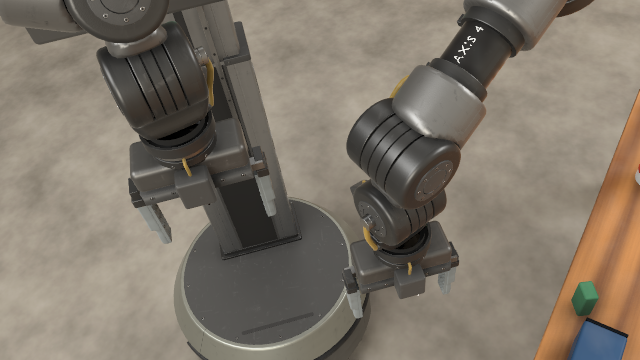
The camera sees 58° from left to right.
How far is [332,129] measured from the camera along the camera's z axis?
2223mm

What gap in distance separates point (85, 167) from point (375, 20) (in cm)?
141.4

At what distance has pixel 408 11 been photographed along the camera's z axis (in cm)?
264.4

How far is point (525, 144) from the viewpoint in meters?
2.061

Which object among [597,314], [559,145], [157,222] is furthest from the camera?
[559,145]

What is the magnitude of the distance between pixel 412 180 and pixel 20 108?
250.2 centimetres

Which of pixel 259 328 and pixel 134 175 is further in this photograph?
pixel 259 328

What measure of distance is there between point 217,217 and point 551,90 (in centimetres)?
144.9

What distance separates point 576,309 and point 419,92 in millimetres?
440

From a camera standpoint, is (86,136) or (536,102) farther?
(86,136)

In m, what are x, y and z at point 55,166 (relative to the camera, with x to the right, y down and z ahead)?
(-1.052, -0.054, 2.275)

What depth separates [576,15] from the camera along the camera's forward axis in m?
2.483

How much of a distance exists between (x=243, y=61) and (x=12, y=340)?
51.03 inches

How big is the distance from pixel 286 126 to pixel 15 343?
1192 millimetres

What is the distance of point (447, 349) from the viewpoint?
1622 mm

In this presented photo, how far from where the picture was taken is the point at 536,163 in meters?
2.001

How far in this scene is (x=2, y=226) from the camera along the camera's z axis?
2.109 metres

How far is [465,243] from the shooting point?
1832 millimetres

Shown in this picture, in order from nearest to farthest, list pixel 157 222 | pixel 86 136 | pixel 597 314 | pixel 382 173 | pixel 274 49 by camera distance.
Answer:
pixel 382 173
pixel 157 222
pixel 597 314
pixel 86 136
pixel 274 49

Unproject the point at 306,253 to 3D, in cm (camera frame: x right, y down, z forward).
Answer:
(-3.7, 20.3, 157.8)

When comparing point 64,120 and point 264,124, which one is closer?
point 264,124

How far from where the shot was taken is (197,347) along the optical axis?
4.923ft

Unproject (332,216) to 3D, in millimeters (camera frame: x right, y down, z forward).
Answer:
(36, 105, 1650)
